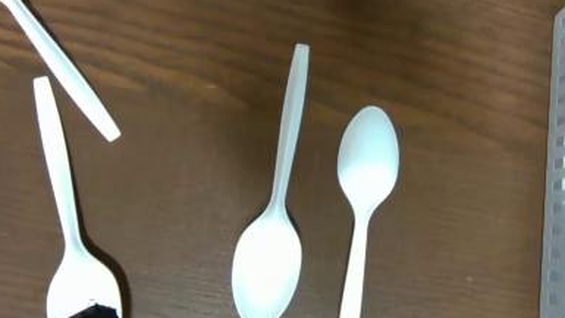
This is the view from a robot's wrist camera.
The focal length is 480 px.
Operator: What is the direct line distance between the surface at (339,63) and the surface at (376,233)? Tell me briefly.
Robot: 0.108m
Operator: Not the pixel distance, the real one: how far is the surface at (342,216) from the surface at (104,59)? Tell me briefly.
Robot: They're about 0.170m apart.
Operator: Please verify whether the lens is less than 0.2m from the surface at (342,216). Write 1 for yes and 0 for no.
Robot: 0
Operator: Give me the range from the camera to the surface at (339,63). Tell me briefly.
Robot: Looks like 0.297m.
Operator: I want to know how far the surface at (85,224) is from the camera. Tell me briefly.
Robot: The depth is 0.284m.
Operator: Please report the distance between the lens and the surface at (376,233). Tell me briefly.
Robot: 0.283m.
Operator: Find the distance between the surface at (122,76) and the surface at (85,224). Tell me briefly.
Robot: Best guess: 0.089m.
